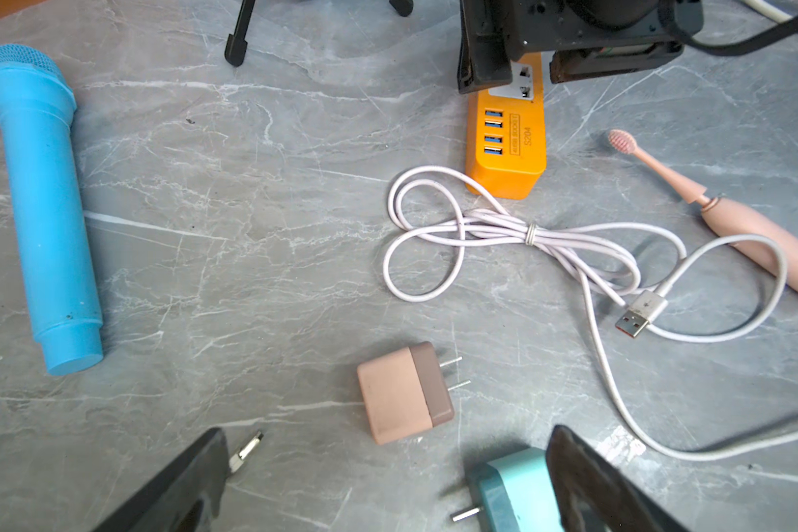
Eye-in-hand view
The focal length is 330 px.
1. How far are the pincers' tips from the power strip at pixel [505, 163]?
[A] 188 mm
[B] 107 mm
[A] 188 mm
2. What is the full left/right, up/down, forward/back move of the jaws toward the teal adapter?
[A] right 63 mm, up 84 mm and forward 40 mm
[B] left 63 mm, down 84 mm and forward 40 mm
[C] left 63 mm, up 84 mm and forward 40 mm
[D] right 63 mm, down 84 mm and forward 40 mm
[D] right 63 mm, down 84 mm and forward 40 mm
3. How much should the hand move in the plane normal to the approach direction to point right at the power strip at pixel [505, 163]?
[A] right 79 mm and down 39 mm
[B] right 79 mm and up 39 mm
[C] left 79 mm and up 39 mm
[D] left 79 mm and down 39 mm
[B] right 79 mm and up 39 mm
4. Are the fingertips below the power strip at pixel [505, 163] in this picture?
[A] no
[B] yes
[B] yes
